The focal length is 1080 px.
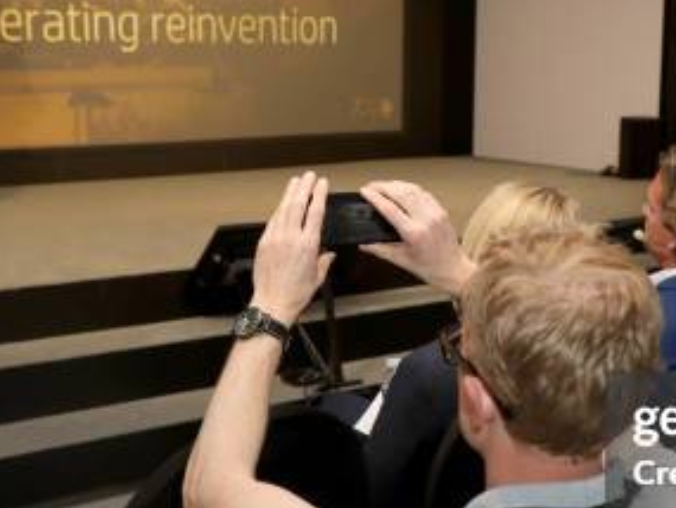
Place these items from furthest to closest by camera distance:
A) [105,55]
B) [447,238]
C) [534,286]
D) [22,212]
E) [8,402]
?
[105,55], [22,212], [8,402], [447,238], [534,286]

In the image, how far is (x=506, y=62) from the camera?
26.4ft

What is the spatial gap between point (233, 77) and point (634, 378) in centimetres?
651

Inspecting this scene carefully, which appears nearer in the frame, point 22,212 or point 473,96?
point 22,212

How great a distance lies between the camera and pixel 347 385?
398cm

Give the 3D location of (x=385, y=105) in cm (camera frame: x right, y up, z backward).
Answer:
(35, 109, -795)

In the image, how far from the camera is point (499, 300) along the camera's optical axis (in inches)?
37.1

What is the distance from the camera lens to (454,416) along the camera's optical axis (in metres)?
1.74

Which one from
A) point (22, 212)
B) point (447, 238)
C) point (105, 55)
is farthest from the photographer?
point (105, 55)

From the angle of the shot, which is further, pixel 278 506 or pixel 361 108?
pixel 361 108

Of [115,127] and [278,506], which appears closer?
[278,506]

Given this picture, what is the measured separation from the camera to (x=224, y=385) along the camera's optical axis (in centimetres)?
106

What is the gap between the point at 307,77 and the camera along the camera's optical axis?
24.7ft

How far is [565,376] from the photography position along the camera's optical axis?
2.96ft

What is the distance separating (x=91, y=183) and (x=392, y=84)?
2.36m

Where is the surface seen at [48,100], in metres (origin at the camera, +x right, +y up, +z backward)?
(-1.69, 0.90, -6.67)

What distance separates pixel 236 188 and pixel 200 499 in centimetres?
560

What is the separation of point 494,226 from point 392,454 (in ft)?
1.50

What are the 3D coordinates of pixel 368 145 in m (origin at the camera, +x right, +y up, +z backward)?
(0.23, 0.78, -7.90)

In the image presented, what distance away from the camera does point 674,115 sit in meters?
6.82

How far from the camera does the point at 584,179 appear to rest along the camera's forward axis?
7118 mm

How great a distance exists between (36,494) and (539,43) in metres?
5.47

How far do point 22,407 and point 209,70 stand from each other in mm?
3900
